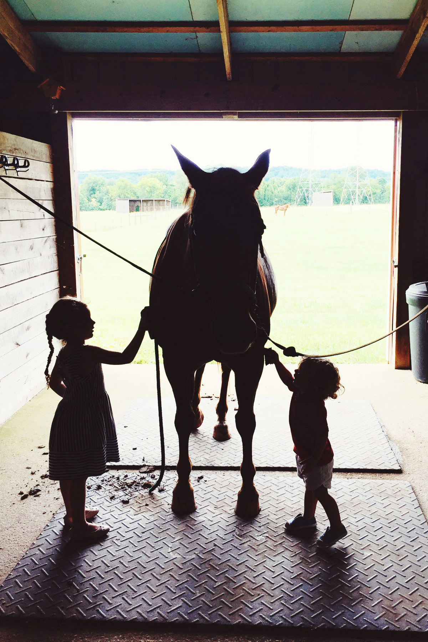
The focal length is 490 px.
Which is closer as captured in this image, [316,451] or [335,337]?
[316,451]

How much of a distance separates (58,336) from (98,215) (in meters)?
4.67

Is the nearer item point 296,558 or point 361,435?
point 296,558

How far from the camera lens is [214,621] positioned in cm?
177

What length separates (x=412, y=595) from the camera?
1.88m

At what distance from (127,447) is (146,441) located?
15cm

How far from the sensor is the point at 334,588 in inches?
75.9

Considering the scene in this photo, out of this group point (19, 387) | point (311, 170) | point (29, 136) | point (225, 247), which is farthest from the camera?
point (311, 170)

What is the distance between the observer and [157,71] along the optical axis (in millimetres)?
4797

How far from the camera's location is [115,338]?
7.27 metres

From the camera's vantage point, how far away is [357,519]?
7.98 ft

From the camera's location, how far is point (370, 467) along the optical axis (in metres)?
2.99

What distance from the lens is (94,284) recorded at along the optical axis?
1025 cm

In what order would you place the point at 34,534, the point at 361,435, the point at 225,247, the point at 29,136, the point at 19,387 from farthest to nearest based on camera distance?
the point at 29,136 > the point at 19,387 > the point at 361,435 > the point at 34,534 > the point at 225,247

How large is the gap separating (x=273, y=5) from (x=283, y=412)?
3.33m

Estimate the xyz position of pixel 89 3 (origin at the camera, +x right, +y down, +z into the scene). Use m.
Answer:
(-1.03, -2.62, 4.06)

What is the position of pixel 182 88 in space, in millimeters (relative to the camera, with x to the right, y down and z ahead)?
(-305, -2224, 4707)

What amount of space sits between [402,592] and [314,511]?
0.51 m

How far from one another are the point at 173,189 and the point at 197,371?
11.4ft

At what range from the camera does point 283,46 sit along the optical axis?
4.63 m

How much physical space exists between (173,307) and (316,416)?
0.87 metres

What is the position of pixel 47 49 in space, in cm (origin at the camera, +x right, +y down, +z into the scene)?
(-158, -259, 469)

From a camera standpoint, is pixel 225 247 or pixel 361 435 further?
pixel 361 435
